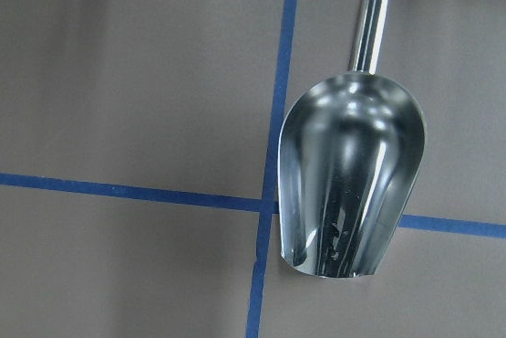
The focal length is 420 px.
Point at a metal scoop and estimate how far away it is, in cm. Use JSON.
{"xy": [353, 141], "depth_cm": 29.3}
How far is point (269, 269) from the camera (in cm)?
33.4
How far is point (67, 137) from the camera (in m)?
0.354
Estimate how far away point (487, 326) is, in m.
0.316
